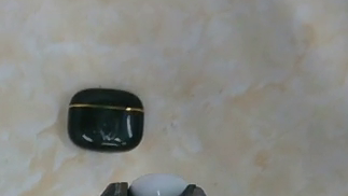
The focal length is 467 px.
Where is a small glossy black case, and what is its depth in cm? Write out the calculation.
Position in the image: (106, 118)
Edges: (68, 120), (143, 120)
Size in the image = 143 − 68 = 75 px
Physical size ≈ 5.2 cm
Distance from the camera = focal length × physical size ÷ size in the image = 467 × 5.2 ÷ 75 = 32.4 cm
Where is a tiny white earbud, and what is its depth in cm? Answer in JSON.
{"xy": [159, 195], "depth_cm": 13.6}
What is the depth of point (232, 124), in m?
0.36
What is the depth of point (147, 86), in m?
0.35
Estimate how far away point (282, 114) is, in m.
0.37
